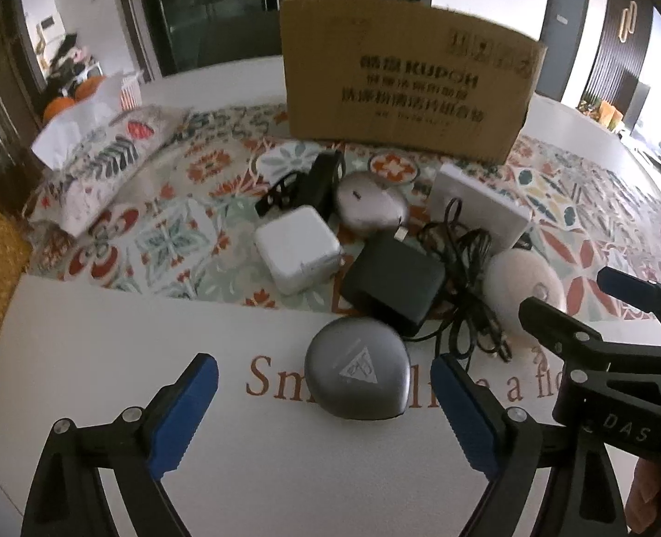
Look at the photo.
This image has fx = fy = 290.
Depth check: which is nearer the camera, the cardboard box @ x=411, y=88 or the pink round sensor light @ x=521, y=292? the pink round sensor light
In the actual world, the grey rounded case @ x=357, y=371 is how far from the black power adapter @ x=392, y=283? No need to be exact. 2 inches
closer one? the white table @ x=95, y=334 / the patterned tissue pouch @ x=100, y=167 the white table
How far apart are pixel x=246, y=218 and the white table @ x=95, y=334 in real space, point to point? No need to be exact. 6 inches
Need depth of the grey rounded case @ x=357, y=371 from the camera. No need to be exact. 5 inches
The black power adapter @ x=392, y=283 or the rose-grey oval case @ x=368, y=200: which one is farther away from the camera? the rose-grey oval case
Which of these is closer to the viewer: pixel x=226, y=184 or the white flat box @ x=480, y=205? the white flat box @ x=480, y=205
